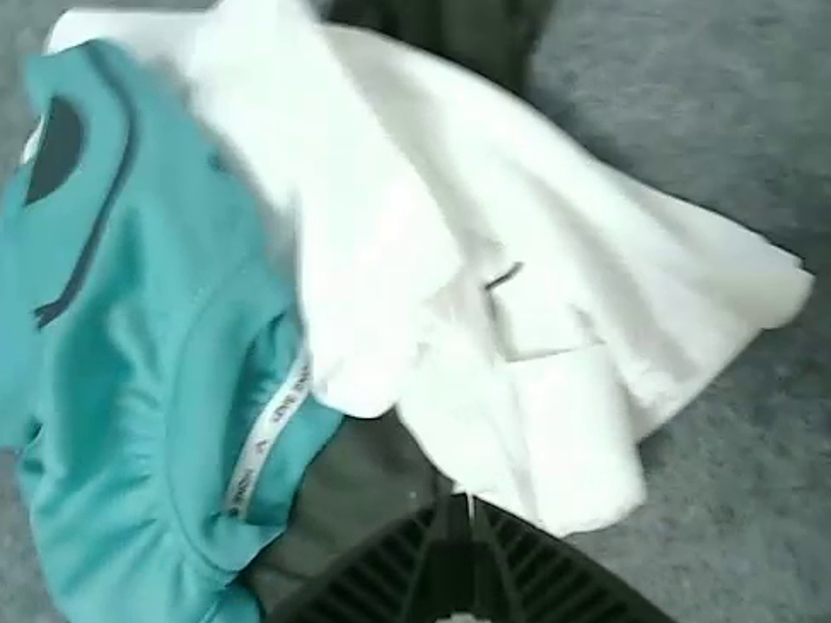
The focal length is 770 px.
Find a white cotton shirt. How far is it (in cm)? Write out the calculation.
Position in the image: (502, 289)
Edges: (312, 371), (479, 77)
Size in pixels = sqrt((479 - 312)^2 + (371 - 77)^2) = 338 px
Real size ≈ 11.1 cm
Distance from the camera = focal length * real size / size in pixels = 770 * 11.1 / 338 = 25.3 cm
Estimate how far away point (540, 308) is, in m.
0.26
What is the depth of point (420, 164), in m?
0.24
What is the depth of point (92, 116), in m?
0.24
